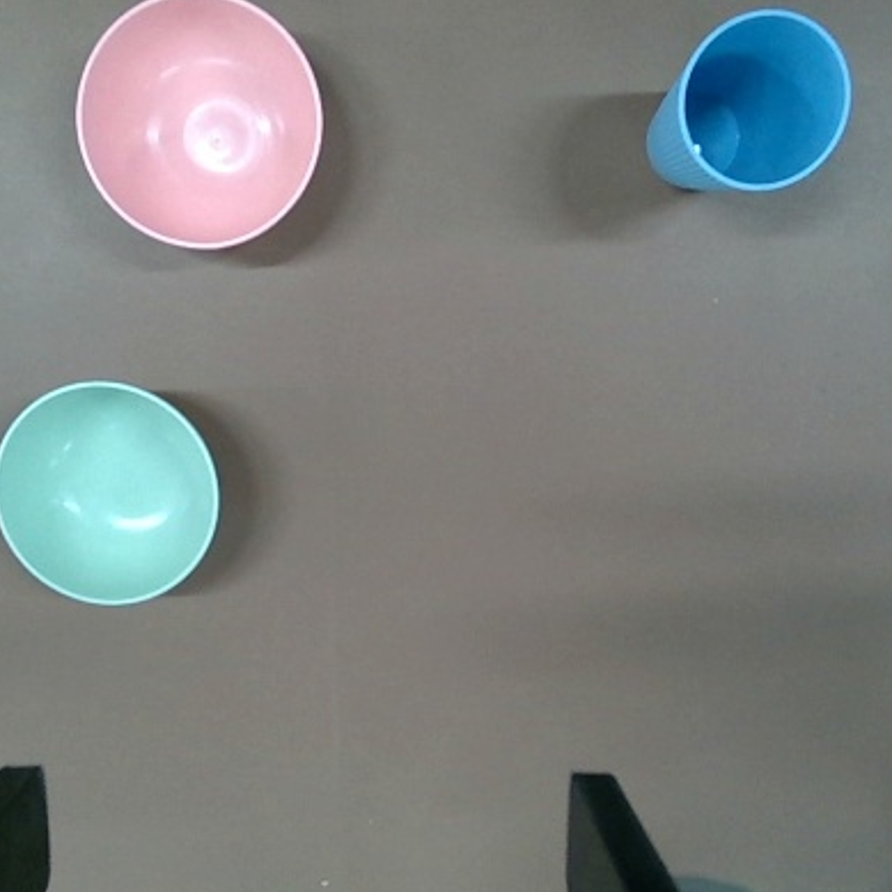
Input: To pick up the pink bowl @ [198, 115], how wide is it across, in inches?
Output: 5.3 inches
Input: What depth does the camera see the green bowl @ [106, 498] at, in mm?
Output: 578 millimetres.
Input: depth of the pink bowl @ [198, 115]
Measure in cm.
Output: About 52.2 centimetres from the camera.
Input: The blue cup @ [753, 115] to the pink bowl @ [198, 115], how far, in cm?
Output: I'd say 32.2 centimetres.
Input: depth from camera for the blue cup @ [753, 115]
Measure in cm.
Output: Roughly 50.5 centimetres.
